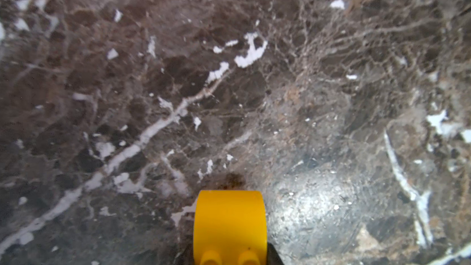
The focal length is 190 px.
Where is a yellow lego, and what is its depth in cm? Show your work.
Position in the image: (230, 227)
Endpoints: (193, 255), (266, 255)
Size in the image = 266 - 193 = 73 px
True size: about 3.1 cm
Distance from the camera = focal length * true size / size in the image = 190 * 3.1 / 73 = 8.1 cm
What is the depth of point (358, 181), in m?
0.115
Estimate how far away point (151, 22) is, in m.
0.109
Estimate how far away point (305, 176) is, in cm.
11.4
